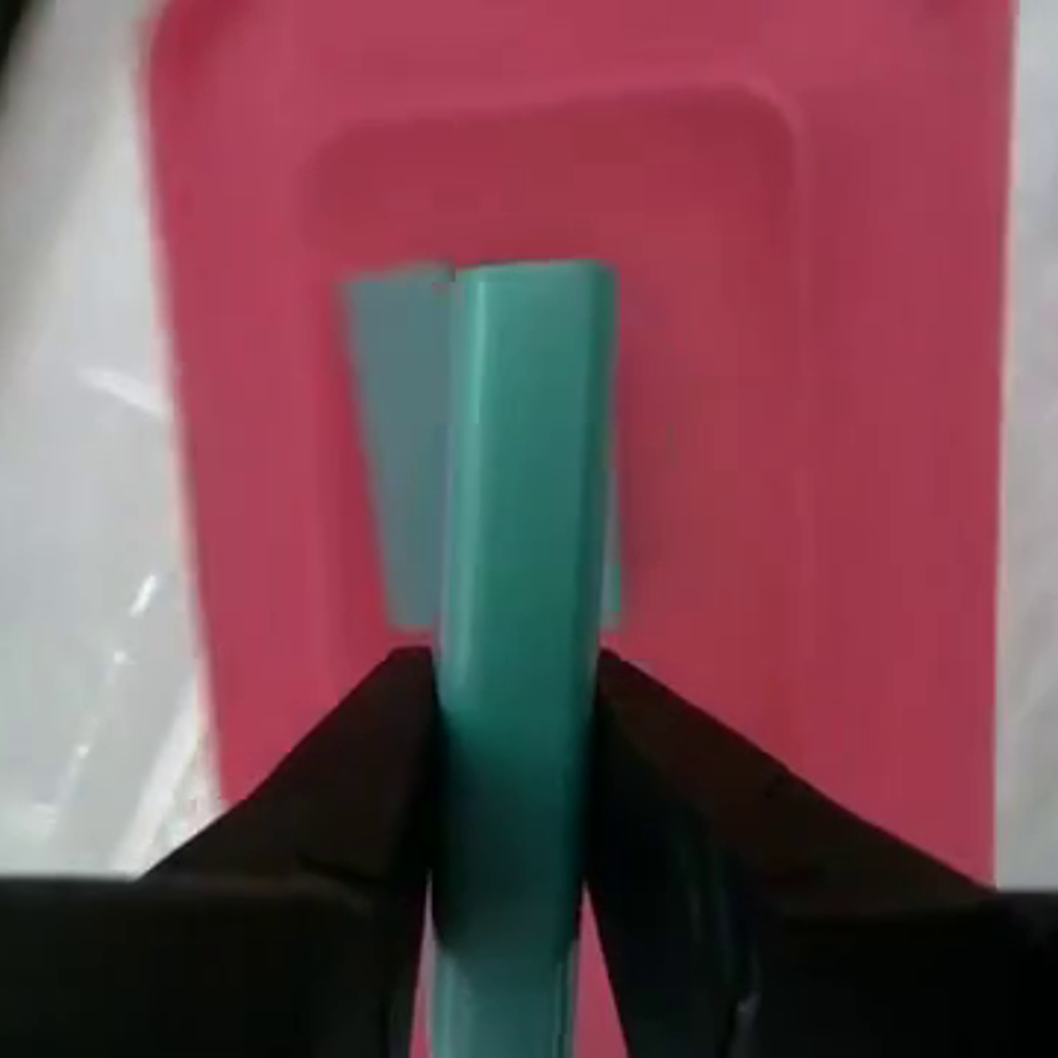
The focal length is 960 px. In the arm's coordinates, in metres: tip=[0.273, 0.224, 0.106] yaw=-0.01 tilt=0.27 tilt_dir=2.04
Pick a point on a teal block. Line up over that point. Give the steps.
Teal block: pixel (524, 468)
Where the gripper would land: (481, 704)
Error right in the picture ≈ 0.005 m
Error up in the picture ≈ 0.028 m
Picture right, in the arm's axes = (cos(yaw), sin(yaw)) = (cos(-0.01), sin(-0.01)) = (1.000, -0.010)
Picture up, in the arm's axes = (-sin(yaw), cos(yaw)) = (0.010, 1.000)
Move = error right · picture right + error up · picture up = 0.005 · (1.000, -0.010) + 0.028 · (0.010, 1.000) = (0.005, 0.028) m
Goal = tip + move = (0.273, 0.224) + (0.005, 0.028) = (0.278, 0.252) m
Distance to move = √(0.005² + 0.028²) = 0.028 m
Lined up to begin with (within 0.02 m)? 0.028 ≥ 0.02, so no
